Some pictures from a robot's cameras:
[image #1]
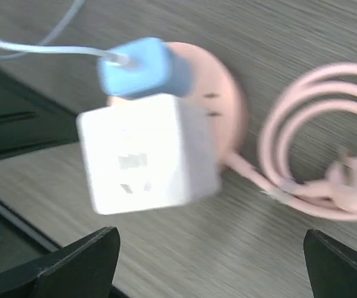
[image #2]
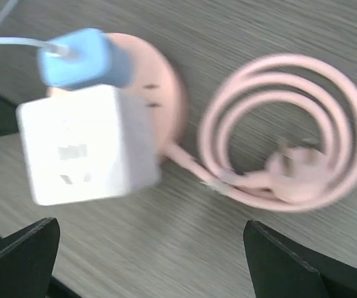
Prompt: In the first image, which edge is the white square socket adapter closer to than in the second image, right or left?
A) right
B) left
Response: A

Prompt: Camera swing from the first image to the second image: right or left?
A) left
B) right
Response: B

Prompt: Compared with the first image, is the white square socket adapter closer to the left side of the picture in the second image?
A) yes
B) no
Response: A

